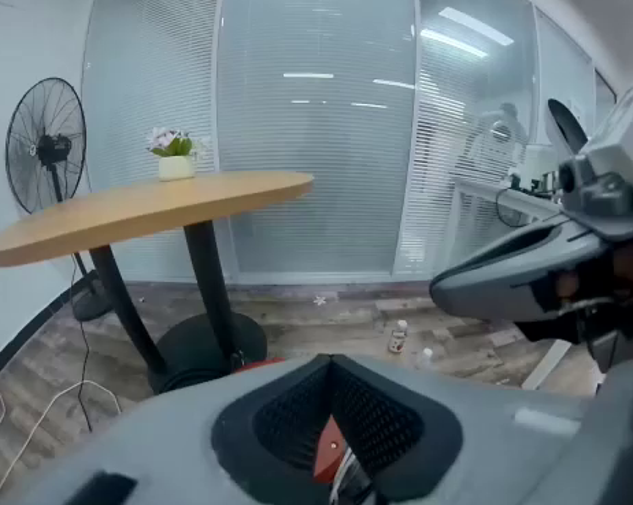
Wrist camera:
Give me the direct distance from the point at (x=240, y=326) to the point at (x=341, y=78). I need it in millimeters. Answer: 1396
Measure the point at (x=465, y=360) to the point at (x=432, y=237), straight line. I need it in millimeters. Answer: 807
please estimate depth for the point at (x=444, y=255)
I need it in millimeters. Answer: 1294
Compute the depth of the point at (x=240, y=326) in camera coordinates. I need it in millimeters. Answer: 1025
Can you tell if the point at (x=465, y=360) is more than 1700 mm away from the camera? Yes or no? Answer: no
How far off is the point at (x=432, y=237) from whoever took this picture? I need it in millimeters. Answer: 1281
